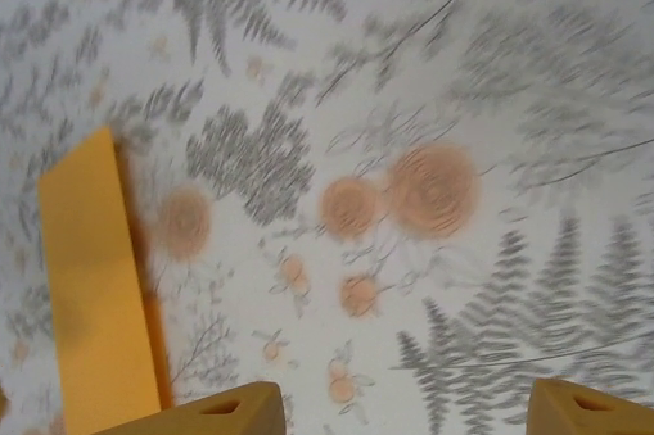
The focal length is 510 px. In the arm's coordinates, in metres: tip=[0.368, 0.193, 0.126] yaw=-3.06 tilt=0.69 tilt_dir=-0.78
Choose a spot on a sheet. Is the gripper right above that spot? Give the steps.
Sheet: at (100, 289)
Going straight down, the gripper lands at: (543, 324)
Offset right in the image ≈ -0.255 m
Offset up in the image ≈ 0.005 m
Image right, in the arm's axes = (cos(yaw), sin(yaw)) = (cos(-3.06), sin(-3.06)) = (-0.997, -0.082)
Image up, in the arm's axes = (-sin(yaw), cos(yaw)) = (0.082, -0.997)
Move = offset right × image right + offset up × image up = -0.255 × (-0.997, -0.082) + 0.005 × (0.082, -0.997) = (0.255, 0.016) m
Goal = tip + move = (0.368, 0.193) + (0.255, 0.016) = (0.623, 0.209) m
Length of the move = √(0.255² + 0.016²) = 0.256 m
Lined up (within 0.02 m)? 0.256 ≥ 0.02, so no
